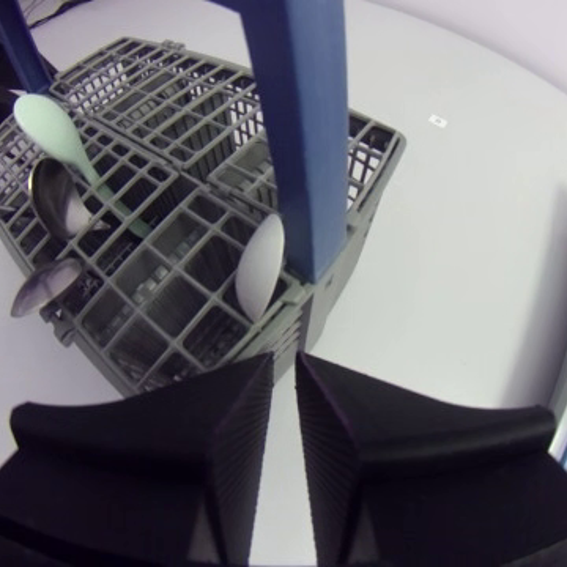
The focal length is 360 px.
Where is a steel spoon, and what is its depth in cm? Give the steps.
Position in the image: (259, 260)
Edges: (244, 310), (279, 214)
Size in the image = sqrt((279 - 244)^2 + (310 - 214)^2) = 102 px
True size ≈ 2.8 cm
Depth = focal length * true size / size in the image = 360 * 2.8 / 102 = 9.9 cm
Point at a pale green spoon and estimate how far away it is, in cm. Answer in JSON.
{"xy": [54, 129], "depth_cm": 10.8}
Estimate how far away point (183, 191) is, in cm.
14.4
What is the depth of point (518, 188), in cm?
28.5
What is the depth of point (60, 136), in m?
0.112
